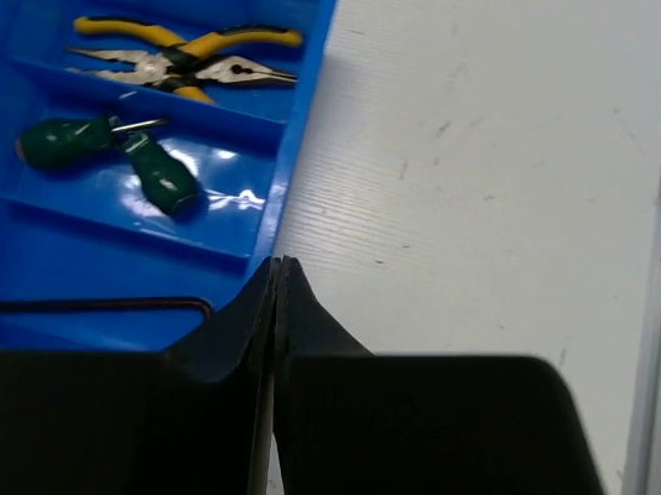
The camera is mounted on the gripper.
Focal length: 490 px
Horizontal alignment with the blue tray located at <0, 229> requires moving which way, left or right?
Left
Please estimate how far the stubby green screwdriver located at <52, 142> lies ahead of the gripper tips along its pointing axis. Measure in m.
~0.149 meters
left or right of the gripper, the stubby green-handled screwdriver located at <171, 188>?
Left
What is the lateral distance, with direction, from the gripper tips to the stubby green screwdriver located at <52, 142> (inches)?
6.1 inches to the left
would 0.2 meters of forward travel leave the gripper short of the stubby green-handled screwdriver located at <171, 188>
No
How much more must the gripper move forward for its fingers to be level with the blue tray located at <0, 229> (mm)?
~114 millimeters
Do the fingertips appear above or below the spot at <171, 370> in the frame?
Above
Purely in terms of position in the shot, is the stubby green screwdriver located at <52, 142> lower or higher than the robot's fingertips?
Higher
